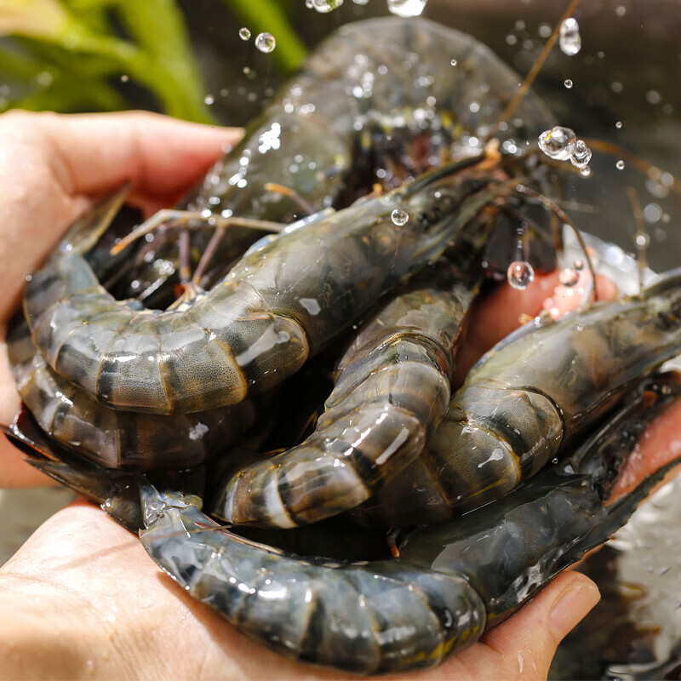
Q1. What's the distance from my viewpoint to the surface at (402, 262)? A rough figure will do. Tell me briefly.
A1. The distance from the camera to the surface at (402, 262) is 23 centimeters.

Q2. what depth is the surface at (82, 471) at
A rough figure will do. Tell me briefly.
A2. The camera is separated from the surface at (82, 471) by 23 centimeters.

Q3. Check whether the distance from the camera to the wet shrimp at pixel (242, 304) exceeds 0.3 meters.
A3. no

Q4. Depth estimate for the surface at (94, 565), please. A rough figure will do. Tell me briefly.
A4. The surface at (94, 565) sits 21 centimeters from the camera.

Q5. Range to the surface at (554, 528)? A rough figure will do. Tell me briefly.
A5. The camera sees the surface at (554, 528) at a depth of 21 centimeters.

